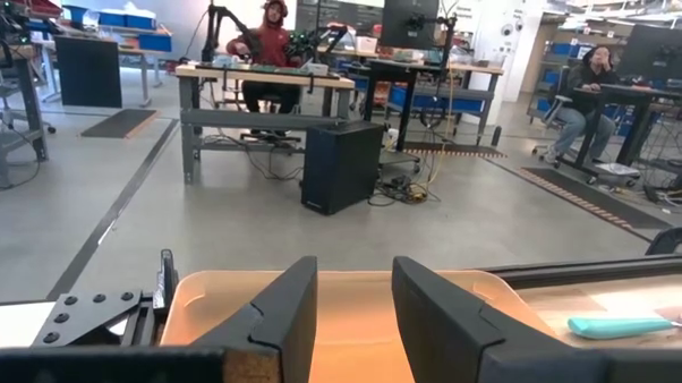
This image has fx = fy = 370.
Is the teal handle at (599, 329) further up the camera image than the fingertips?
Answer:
No.
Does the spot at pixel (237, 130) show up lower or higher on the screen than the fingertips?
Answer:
Higher.
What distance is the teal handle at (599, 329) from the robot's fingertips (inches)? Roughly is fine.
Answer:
Approximately 14 in.
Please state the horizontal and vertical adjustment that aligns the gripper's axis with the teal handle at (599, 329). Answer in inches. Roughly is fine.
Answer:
Right by 10 in, down by 7 in.
